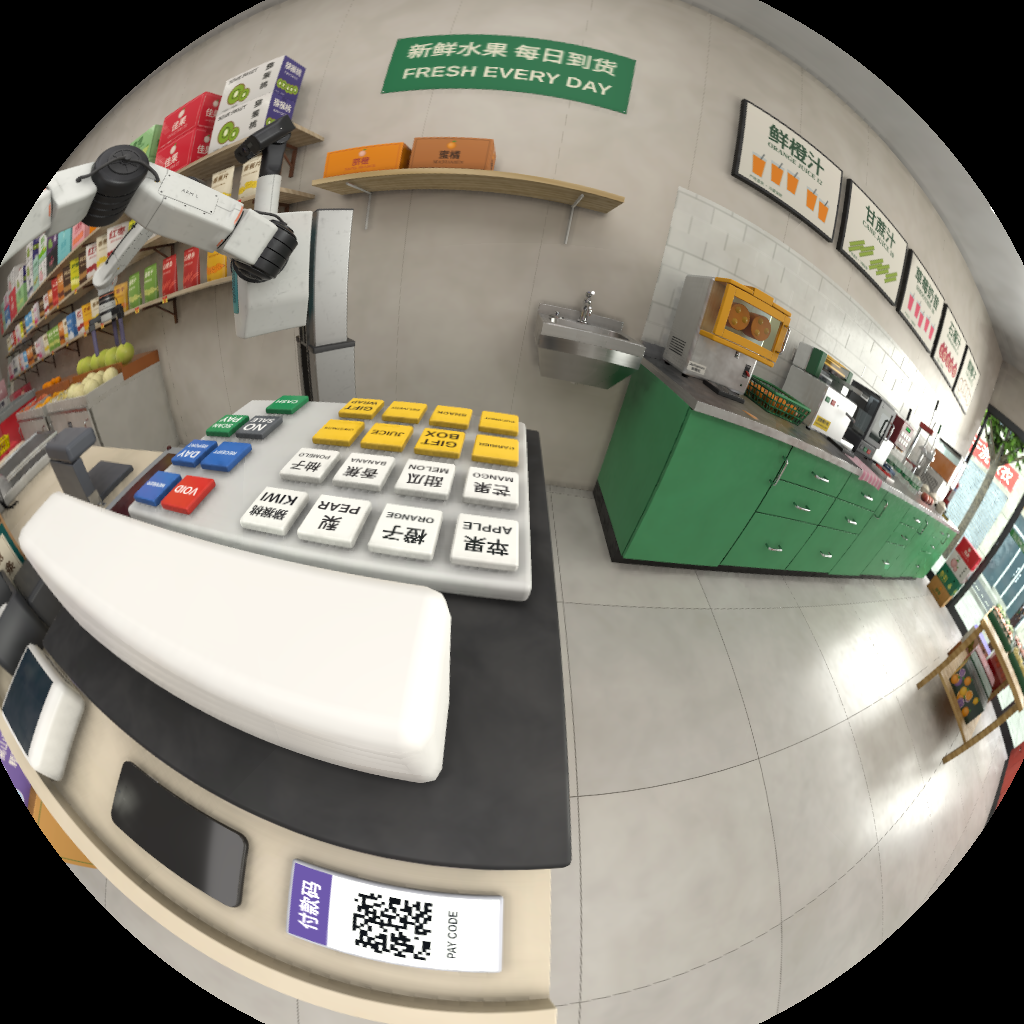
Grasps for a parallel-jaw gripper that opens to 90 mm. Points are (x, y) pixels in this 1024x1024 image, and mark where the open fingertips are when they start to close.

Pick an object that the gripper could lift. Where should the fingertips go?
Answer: [[388, 969], [393, 873]]

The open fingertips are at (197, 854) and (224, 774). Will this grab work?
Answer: No

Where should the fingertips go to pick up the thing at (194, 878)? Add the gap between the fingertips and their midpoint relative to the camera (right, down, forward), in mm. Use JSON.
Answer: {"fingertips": [[167, 873], [184, 788]], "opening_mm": 90, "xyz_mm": [-267, 253, 80]}

